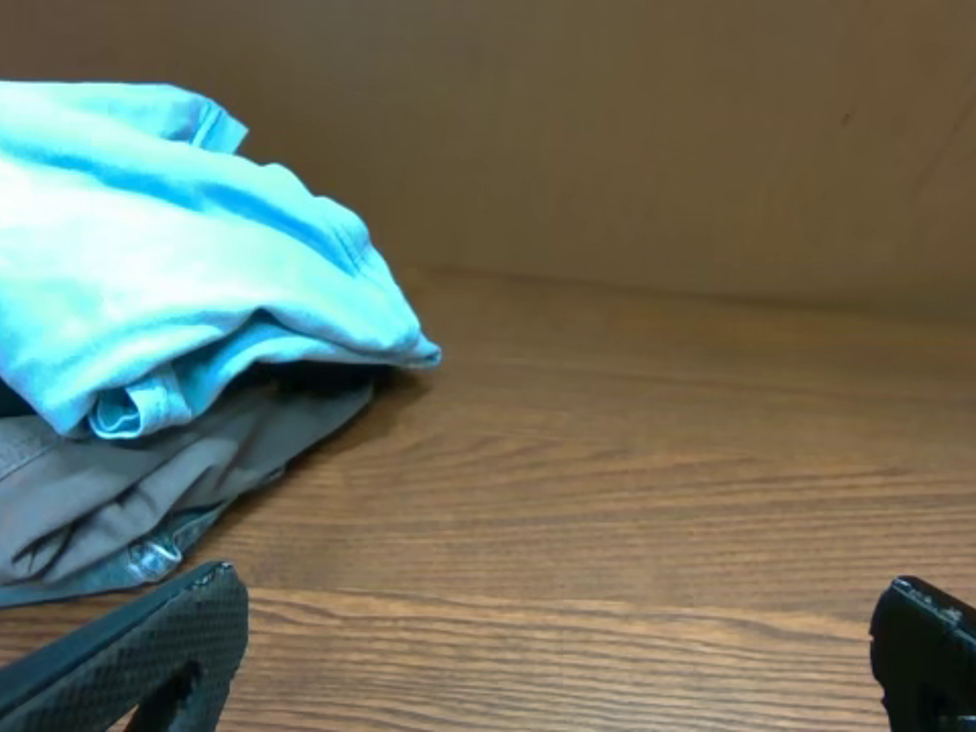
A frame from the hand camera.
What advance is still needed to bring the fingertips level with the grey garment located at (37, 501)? Estimated 11.4 cm.
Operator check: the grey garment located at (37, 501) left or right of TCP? I'd say left.
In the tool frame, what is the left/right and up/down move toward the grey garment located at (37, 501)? Move the gripper 18.5 cm to the left and 7.1 cm down.
